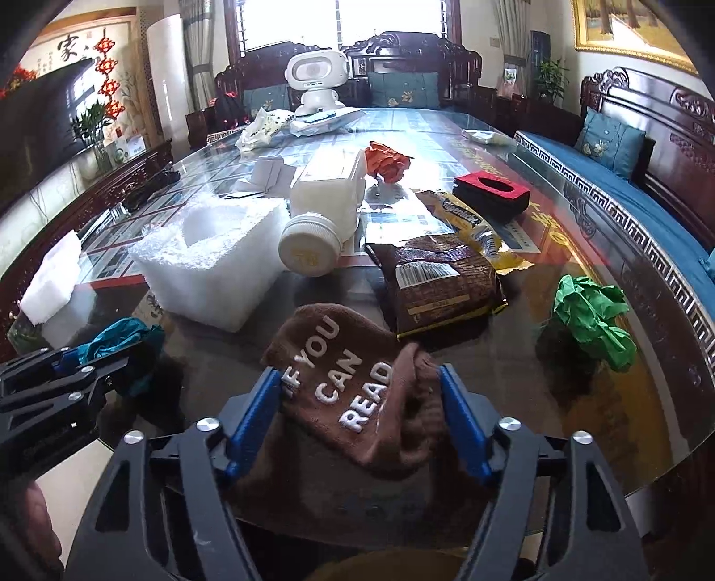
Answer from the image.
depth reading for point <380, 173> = 28.3 cm.
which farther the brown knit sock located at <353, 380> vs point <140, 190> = Point <140, 190>.
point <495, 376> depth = 12.6 cm.
